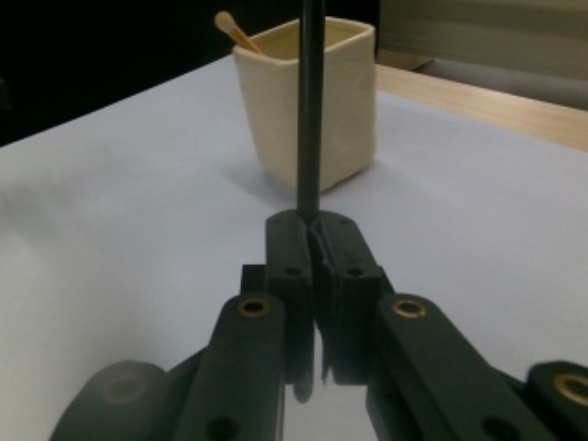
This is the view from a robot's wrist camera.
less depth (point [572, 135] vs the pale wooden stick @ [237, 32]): the pale wooden stick @ [237, 32]
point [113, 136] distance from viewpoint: 47 cm
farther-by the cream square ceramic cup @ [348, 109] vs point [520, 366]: 9 cm
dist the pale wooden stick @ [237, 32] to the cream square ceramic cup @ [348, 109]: 10 cm
